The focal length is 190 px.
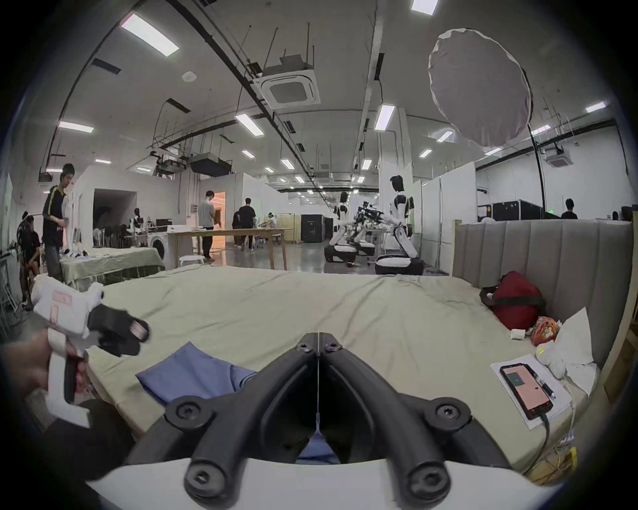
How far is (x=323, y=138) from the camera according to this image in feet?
24.330

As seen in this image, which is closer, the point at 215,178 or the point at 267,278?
the point at 267,278

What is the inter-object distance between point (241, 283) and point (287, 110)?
7099mm

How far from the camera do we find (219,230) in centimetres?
211.1

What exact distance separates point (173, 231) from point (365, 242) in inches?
179.95

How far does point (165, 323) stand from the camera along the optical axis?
1.396 feet

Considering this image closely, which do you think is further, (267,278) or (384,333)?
(267,278)

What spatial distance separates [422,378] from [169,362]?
51.7 cm

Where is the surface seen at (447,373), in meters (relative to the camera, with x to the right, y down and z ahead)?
(0.266, 0.245, 0.281)

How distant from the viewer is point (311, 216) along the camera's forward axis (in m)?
8.031

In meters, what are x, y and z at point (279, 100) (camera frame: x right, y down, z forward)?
(-0.757, -2.980, 2.774)

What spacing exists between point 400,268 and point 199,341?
97.05 inches

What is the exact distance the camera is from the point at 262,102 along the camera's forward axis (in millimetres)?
3512

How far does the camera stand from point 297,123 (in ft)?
20.936

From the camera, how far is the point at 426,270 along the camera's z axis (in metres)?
3.119

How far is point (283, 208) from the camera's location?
848.4cm

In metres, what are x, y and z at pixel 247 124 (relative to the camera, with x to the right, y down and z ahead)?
(-1.798, -3.275, 3.754)

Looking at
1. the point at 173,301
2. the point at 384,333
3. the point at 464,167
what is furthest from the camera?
the point at 464,167

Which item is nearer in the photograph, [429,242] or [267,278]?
[267,278]

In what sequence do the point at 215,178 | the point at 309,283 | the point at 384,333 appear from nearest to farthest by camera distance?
the point at 384,333, the point at 309,283, the point at 215,178

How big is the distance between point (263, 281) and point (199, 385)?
74.7 centimetres

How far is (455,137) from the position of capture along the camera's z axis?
18.321ft

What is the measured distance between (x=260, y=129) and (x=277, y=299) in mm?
5061
